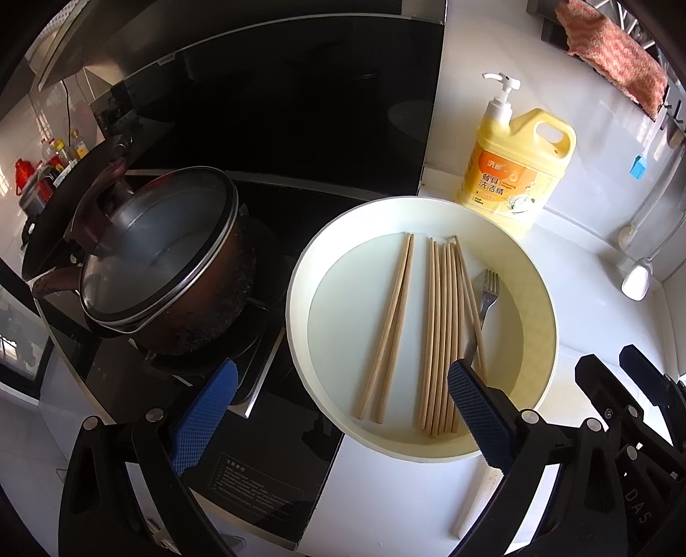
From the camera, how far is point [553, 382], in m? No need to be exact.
~0.24 m

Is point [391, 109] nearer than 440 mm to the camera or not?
yes

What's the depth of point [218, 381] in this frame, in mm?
~87 mm

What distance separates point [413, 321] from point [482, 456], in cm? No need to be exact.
~18 cm

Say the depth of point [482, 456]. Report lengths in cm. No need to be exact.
~21 cm

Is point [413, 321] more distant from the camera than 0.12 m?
yes

